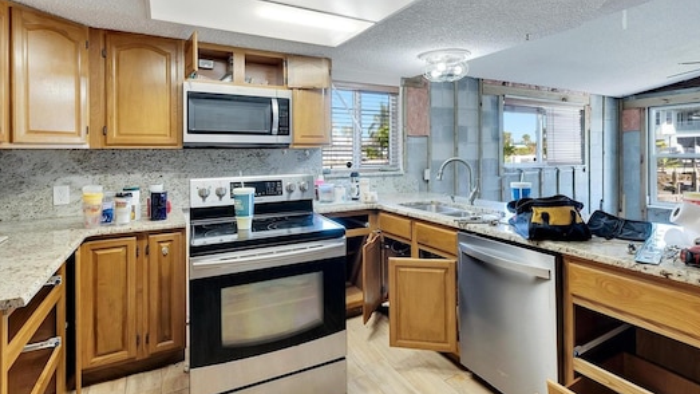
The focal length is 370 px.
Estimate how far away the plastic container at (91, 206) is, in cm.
205.3
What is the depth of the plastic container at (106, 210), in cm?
213.7
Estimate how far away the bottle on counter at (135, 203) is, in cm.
226.6
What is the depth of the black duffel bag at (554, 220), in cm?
168.9
